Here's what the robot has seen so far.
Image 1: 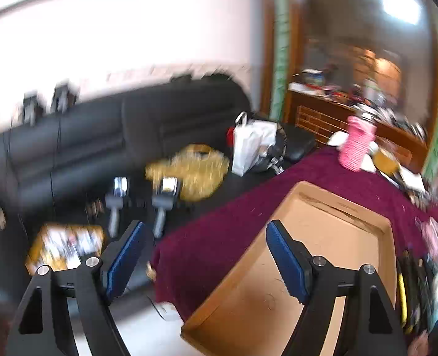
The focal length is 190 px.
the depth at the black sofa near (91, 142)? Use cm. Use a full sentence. From the viewpoint of this photo, the black sofa near (91, 142) is 74.5 cm away.
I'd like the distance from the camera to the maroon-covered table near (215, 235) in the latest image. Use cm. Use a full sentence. Measured from the camera, the maroon-covered table near (215, 235) in the latest image is 28.1 cm away.
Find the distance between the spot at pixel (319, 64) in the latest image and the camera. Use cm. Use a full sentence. The camera is separated from the spot at pixel (319, 64) in the latest image by 122.9 cm.
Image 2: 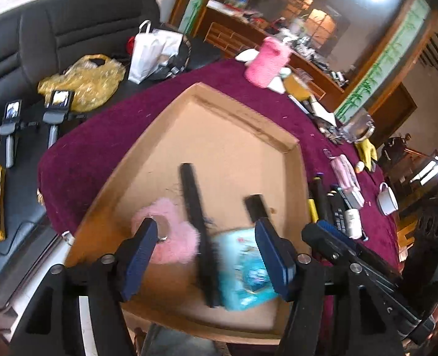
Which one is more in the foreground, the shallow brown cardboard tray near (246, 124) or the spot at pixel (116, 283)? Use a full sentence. Comparing how far the shallow brown cardboard tray near (246, 124) and the spot at pixel (116, 283) are from the camera, the nearer is the spot at pixel (116, 283).
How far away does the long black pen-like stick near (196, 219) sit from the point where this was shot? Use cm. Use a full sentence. The depth of the long black pen-like stick near (196, 219) is 17.0 cm.
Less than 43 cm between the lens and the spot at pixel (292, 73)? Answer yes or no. no
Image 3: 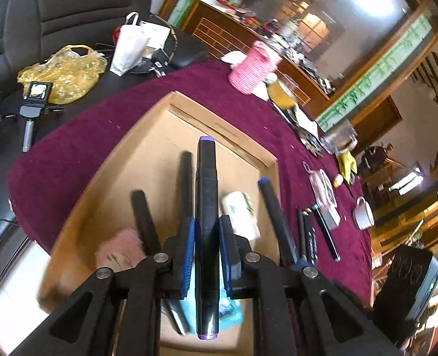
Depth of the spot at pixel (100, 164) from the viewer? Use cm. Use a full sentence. Relative to the camera, the spot at pixel (100, 164) sits at a depth of 17.8 cm.
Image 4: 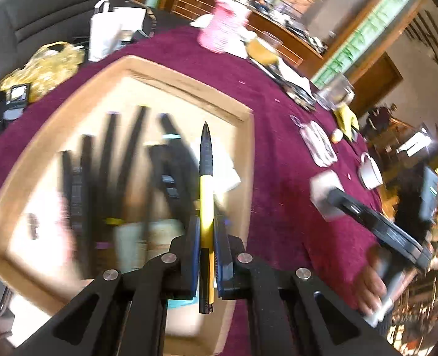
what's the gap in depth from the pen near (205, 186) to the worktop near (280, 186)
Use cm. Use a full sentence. The camera's distance to the worktop near (280, 186) is greater than its distance to the pen near (205, 186) by 16.1 cm.
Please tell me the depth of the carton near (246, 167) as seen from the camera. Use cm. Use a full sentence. The range from the camera to the carton near (246, 167) is 20.9 cm.
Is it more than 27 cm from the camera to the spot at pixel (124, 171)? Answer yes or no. no
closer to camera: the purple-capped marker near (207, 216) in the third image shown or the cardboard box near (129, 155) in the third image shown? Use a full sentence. Of the cardboard box near (129, 155) in the third image shown and the purple-capped marker near (207, 216) in the third image shown, the one nearer the lens is the purple-capped marker.
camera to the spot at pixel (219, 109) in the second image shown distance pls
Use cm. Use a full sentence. The z-distance from the camera to the spot at pixel (219, 109) in the second image shown is 29.9 cm.
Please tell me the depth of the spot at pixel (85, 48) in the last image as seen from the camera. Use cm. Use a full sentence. The estimated depth of the spot at pixel (85, 48) in the last image from the camera is 60.7 cm.
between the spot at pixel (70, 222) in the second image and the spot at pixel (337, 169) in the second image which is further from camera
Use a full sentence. As for the spot at pixel (70, 222) in the second image and the spot at pixel (337, 169) in the second image, the farther away is the spot at pixel (337, 169) in the second image.
